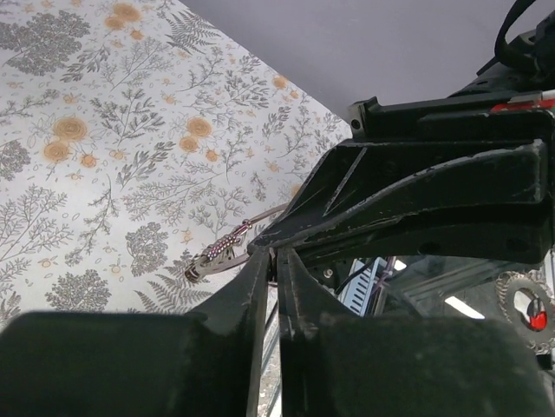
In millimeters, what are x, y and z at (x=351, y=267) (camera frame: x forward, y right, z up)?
(543, 116, -87)

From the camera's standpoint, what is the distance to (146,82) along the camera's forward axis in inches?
21.49

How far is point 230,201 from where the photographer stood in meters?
0.511

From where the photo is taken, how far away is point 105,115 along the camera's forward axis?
487 mm

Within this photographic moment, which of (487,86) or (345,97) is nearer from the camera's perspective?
(487,86)

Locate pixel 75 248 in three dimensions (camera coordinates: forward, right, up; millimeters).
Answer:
(395, -241, -41)

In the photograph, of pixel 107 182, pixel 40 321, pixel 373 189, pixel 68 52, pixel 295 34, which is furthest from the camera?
pixel 295 34

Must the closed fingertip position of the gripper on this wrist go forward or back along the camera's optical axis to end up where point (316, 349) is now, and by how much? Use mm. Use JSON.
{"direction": "back", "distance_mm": 115}

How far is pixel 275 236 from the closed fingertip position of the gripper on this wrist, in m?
0.012

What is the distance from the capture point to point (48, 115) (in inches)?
17.81

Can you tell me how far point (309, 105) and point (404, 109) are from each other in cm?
55.0

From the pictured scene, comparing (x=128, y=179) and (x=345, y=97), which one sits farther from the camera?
(x=345, y=97)

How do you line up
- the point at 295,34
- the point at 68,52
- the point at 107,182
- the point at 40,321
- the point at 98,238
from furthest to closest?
the point at 295,34, the point at 68,52, the point at 107,182, the point at 98,238, the point at 40,321

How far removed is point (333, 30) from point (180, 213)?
46.2 cm

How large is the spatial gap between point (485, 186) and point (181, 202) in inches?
16.23

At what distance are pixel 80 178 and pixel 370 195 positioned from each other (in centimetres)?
40.9

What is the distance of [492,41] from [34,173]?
723 mm

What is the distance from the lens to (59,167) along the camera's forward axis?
0.428 metres

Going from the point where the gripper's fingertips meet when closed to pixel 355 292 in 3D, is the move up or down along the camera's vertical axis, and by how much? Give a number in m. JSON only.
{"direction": "down", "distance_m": 0.107}

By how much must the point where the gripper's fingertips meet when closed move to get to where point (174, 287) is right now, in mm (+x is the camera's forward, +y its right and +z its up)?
(273, -128, -75)

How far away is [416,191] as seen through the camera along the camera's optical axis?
0.136 m

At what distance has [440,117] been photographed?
0.142m

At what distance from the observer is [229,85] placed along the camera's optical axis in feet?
2.036

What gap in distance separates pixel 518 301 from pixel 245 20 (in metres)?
0.796

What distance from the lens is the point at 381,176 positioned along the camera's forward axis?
0.168 metres

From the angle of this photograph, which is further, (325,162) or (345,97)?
(345,97)

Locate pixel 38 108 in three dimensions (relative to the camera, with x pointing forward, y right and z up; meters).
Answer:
(0.451, -0.326, 0.142)
